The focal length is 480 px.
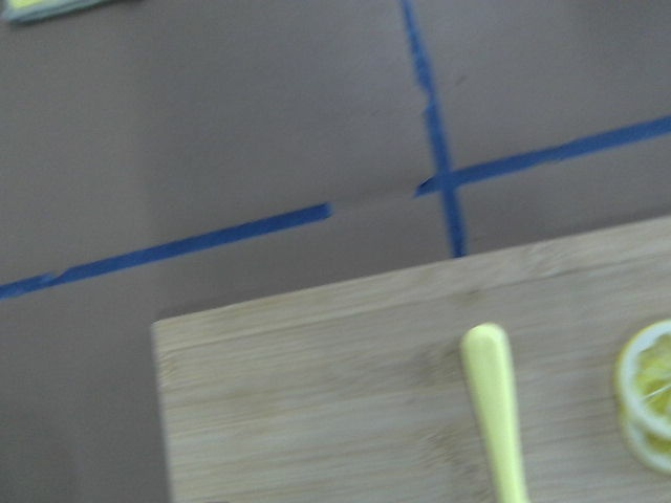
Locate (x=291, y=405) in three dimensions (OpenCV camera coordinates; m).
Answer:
(-0.023, 0.081, 0.253)

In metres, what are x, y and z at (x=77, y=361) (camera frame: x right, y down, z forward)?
(-0.171, 0.073, 0.319)

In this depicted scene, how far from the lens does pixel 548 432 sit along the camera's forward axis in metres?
0.237

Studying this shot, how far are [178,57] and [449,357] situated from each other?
0.267m

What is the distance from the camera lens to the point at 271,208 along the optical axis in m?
0.318

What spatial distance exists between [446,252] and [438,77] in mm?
114

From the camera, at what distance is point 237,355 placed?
0.850ft

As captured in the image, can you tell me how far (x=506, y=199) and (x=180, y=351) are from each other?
21.3cm

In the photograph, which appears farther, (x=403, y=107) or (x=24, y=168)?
(x=24, y=168)

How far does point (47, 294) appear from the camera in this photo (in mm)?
326

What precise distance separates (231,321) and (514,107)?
0.218 m

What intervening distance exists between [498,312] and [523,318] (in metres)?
0.013

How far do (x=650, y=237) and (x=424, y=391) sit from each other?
0.137 metres

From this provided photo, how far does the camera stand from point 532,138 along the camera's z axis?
0.304m

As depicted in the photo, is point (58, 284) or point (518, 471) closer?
point (518, 471)

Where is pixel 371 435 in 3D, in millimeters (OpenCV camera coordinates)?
(18, 94, 246)

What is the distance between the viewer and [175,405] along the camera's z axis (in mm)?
261

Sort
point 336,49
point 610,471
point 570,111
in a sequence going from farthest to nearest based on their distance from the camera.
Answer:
point 336,49, point 570,111, point 610,471

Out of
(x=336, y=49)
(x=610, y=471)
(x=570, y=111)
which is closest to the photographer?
(x=610, y=471)

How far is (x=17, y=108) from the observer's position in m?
0.343

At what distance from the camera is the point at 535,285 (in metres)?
0.245

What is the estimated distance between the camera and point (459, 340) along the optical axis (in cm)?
24.4

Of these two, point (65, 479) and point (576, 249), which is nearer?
point (576, 249)
